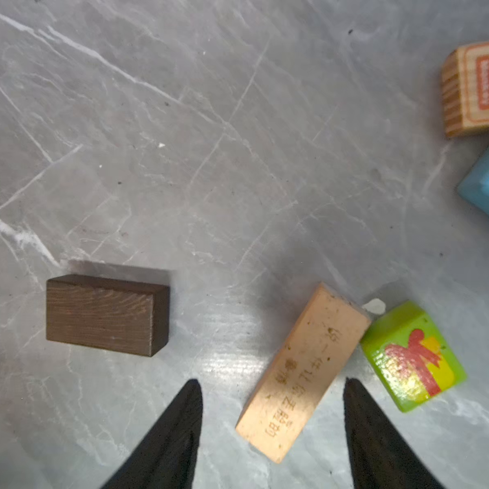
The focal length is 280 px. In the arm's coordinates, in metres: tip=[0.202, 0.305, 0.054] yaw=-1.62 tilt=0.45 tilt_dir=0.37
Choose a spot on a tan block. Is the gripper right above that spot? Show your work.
Tan block: pixel (302, 372)
Where the gripper would land: (282, 355)
Gap right in the image ≈ 0.009 m
Gap up in the image ≈ -0.008 m
Image right, in the arm's axes = (cos(yaw), sin(yaw)) = (cos(-1.62), sin(-1.62)) = (-0.049, -0.999)
Image up, in the arm's axes = (-sin(yaw), cos(yaw)) = (0.999, -0.049)
Move = gap right * image right + gap up * image up = 0.009 * (-0.049, -0.999) + (-0.008) * (0.999, -0.049) = (-0.008, -0.009) m
Target = tip + move = (0.202, 0.305) + (-0.008, -0.009) = (0.194, 0.296) m
Distance to move = sqrt((-0.008)^2 + (-0.009)^2) = 0.012 m
Lined up (within 0.02 m)? 0.012 < 0.02, so yes
